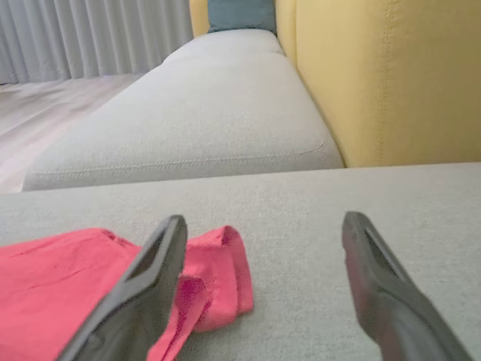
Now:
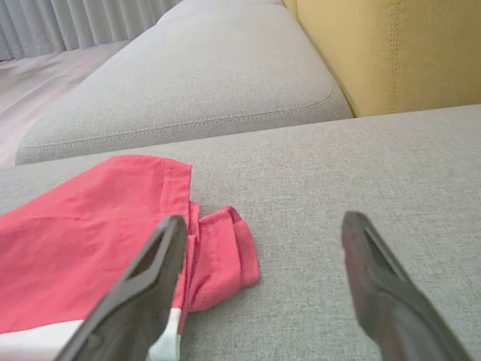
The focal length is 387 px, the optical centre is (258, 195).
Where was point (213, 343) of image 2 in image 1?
[214, 359]
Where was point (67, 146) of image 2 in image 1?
[75, 175]
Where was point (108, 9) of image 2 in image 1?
[116, 43]
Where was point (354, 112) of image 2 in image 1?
[345, 162]
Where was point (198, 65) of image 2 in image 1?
[203, 108]
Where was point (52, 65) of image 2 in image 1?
[56, 92]
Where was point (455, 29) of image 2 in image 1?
[436, 96]
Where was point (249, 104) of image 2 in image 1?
[248, 148]
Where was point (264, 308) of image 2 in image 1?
[258, 332]
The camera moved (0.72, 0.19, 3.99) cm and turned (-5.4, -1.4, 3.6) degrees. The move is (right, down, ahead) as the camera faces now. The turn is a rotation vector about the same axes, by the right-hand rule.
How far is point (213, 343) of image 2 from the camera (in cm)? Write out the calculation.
In image 1: (214, 359)
Lens distortion: small
Corrected for the turn = (214, 359) rotated by (5.4, 1.4, -3.6) degrees = (234, 319)
Parallax in y = 319 − 343 = -24 px
Pixels from centre = 319 − 195 = 124 px
Depth = (focal length × move down − pixels from centre × move ahead) / parallax = (387 × 0.19 − 124 × 3.99) / (-24) = (73.53 − 494.76) / (-24) = -421.23 / (-24) = 17.6 cm
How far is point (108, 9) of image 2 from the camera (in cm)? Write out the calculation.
In image 1: (116, 43)
Lens distortion: small
Corrected for the turn = (116, 43) rotated by (5.4, 1.4, -3.6) degrees = (110, 10)
Parallax in x = 110 − 108 = 2 px, too small to triangulate
Depth ≈ 341.1 cm
